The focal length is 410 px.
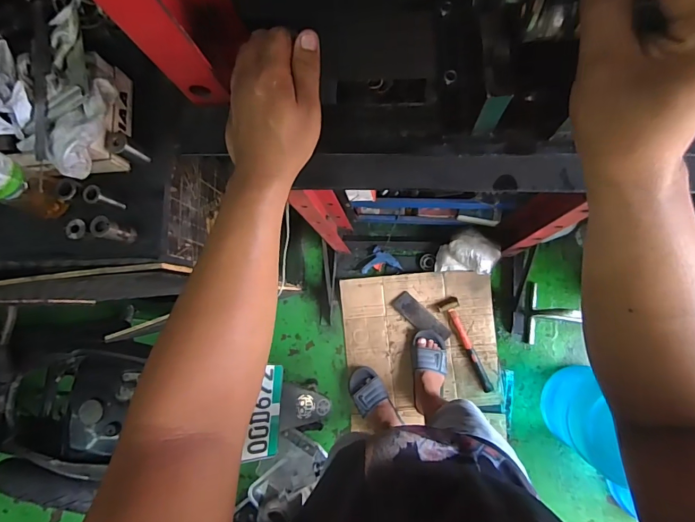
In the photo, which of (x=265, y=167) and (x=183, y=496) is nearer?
(x=183, y=496)

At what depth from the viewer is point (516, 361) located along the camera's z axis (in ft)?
4.52

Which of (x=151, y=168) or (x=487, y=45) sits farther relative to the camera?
(x=151, y=168)

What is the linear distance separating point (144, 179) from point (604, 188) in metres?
0.56

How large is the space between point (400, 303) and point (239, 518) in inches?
34.59

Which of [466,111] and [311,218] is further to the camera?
[311,218]

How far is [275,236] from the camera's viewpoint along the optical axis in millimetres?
384

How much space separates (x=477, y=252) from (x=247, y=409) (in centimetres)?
107.5

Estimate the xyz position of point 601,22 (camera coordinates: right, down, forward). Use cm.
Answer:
(13.4, -12.5, 21.7)

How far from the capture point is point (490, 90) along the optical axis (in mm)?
316

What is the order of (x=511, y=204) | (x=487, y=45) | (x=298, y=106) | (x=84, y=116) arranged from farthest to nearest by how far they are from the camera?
1. (x=511, y=204)
2. (x=84, y=116)
3. (x=298, y=106)
4. (x=487, y=45)

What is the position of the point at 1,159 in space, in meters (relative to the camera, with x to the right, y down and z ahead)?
(-0.411, -0.121, 0.491)

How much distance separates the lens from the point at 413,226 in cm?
143.6

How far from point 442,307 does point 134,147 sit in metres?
1.08

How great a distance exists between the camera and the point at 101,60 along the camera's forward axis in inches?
21.38

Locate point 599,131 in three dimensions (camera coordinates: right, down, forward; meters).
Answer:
(0.145, -0.074, 0.236)

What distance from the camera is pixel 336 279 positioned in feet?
4.83

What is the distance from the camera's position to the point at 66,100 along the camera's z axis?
50.0cm

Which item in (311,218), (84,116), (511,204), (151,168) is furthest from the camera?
(511,204)

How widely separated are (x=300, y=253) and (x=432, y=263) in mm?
469

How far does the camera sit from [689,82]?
198 mm

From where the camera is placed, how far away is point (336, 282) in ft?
4.81

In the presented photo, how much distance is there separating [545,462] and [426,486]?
1.17 meters
